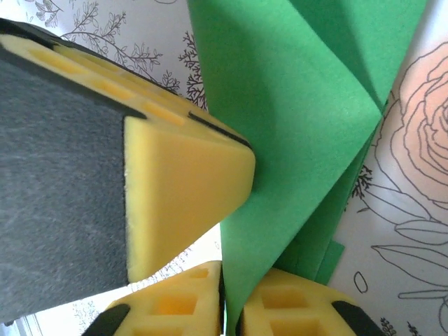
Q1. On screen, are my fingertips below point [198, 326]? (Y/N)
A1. N

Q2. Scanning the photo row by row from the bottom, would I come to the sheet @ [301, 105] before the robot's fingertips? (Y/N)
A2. N

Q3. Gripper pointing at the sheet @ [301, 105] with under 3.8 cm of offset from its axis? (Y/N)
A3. N

